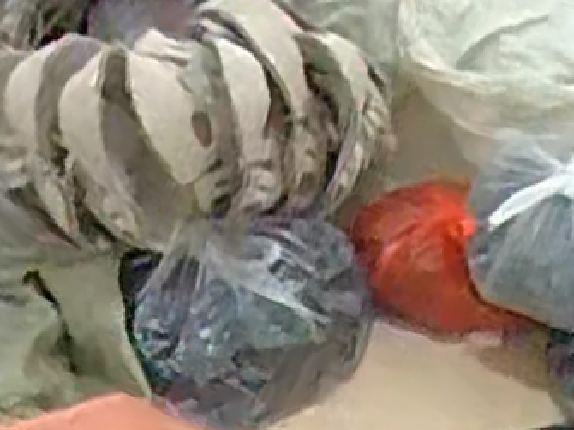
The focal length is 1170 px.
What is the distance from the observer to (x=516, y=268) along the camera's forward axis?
106.9 cm

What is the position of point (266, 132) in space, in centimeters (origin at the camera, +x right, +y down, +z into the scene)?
(-1.8, -7.5, 107.7)

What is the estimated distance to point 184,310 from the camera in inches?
42.36

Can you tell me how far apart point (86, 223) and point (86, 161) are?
0.386ft

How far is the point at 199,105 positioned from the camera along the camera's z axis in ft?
3.41

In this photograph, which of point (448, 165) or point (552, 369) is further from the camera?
point (448, 165)

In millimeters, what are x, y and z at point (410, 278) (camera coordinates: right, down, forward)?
(124, 64, 1176)

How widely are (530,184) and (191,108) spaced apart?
1.024 ft

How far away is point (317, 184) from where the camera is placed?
1144 mm

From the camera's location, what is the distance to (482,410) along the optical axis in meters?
1.13

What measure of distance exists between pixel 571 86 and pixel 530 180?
15.0cm

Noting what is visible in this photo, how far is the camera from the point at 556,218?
1024 millimetres

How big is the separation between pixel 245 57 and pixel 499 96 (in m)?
0.28

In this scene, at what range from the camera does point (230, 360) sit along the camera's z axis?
1.08 m

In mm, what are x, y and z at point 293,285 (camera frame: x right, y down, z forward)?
(7, 65, 1093)

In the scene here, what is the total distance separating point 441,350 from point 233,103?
31.9 centimetres

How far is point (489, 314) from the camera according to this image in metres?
1.10

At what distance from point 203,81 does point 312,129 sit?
115mm

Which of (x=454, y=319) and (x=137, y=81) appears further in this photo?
(x=454, y=319)

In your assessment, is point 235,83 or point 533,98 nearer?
point 235,83

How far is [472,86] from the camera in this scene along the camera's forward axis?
1176 mm
